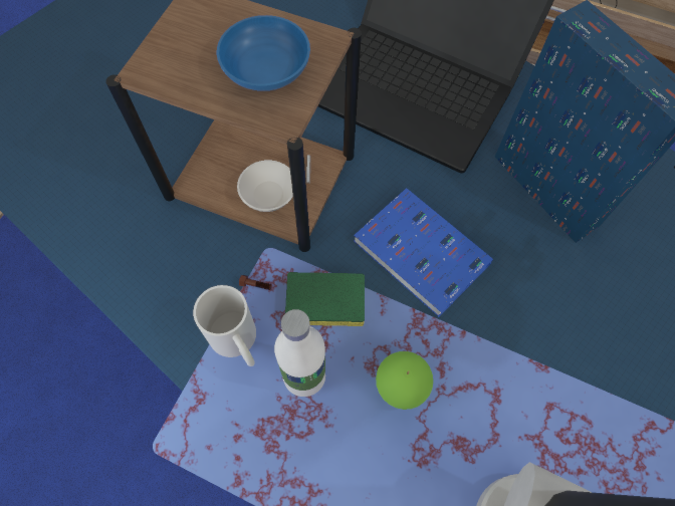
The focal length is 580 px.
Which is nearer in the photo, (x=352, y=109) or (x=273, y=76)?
(x=273, y=76)

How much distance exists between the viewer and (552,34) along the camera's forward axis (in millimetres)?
734

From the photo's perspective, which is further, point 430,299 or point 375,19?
point 375,19

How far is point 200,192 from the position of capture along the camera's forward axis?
0.939 metres

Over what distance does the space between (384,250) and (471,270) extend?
0.134 m

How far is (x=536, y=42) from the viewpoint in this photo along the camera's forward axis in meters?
2.028

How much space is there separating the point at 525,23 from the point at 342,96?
33.1cm

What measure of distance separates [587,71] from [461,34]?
14.29 inches

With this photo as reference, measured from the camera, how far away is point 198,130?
3.289 ft

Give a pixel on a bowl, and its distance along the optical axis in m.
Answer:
(263, 52), 0.717 m

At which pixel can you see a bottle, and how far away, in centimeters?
[300,354], 65.8 centimeters

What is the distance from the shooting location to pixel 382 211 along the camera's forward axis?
2.998ft

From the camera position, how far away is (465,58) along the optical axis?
104.5 centimetres

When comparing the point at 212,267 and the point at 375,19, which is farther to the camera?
the point at 375,19

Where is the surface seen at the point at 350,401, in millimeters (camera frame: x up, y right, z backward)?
(-205, 17, -806)

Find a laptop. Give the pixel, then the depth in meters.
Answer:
(438, 71), 1.047 meters

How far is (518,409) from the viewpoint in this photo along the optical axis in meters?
0.803

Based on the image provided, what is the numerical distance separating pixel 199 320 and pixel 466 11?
693mm

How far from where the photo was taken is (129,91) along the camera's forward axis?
1.037 meters

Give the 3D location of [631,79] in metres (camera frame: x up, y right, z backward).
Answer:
(0.199, 0.338, -0.671)

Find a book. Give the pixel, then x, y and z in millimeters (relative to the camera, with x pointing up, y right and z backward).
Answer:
[422,251], at (2, 129, -885)
